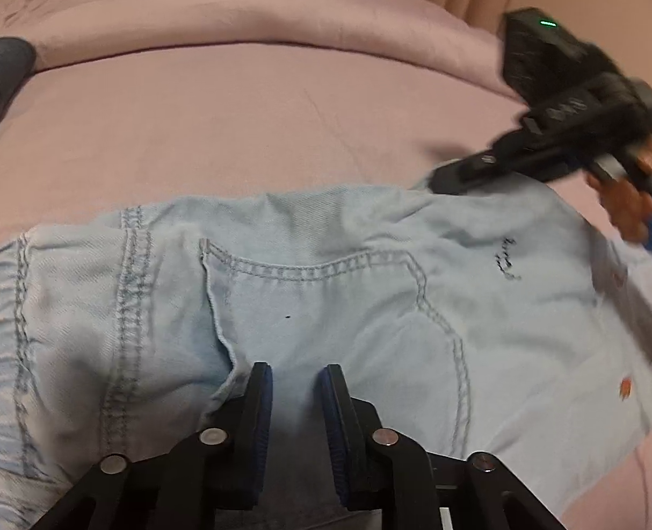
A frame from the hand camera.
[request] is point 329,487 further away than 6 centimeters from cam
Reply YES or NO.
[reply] YES
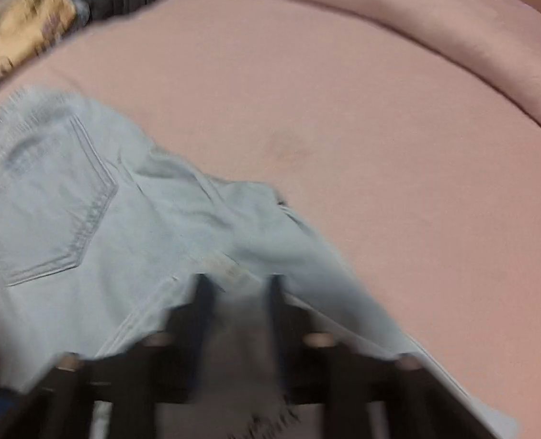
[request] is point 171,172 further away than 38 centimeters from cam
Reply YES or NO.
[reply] NO
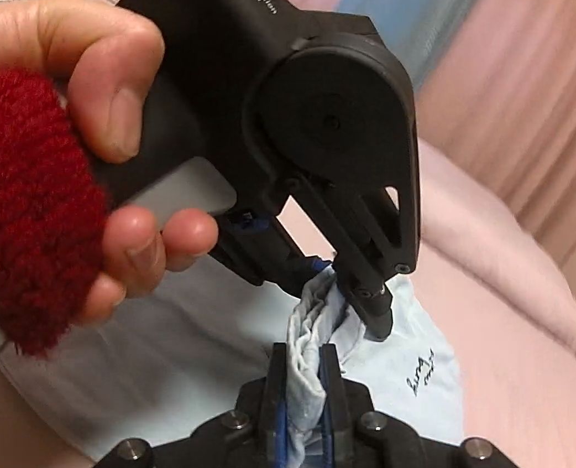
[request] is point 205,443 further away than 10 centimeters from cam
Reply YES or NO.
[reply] NO
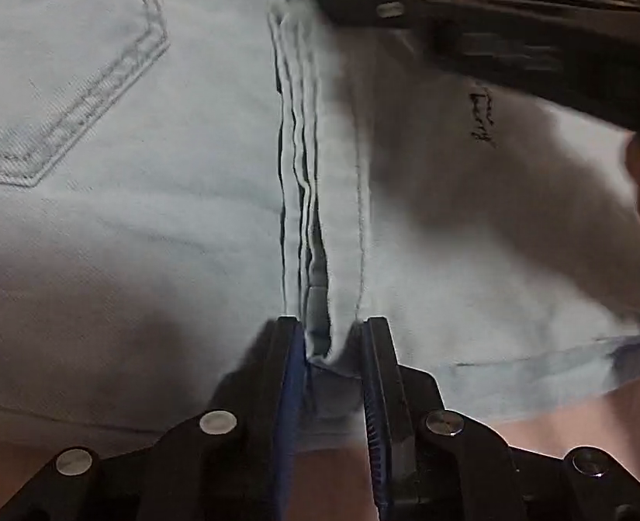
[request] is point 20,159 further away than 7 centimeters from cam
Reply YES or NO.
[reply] YES
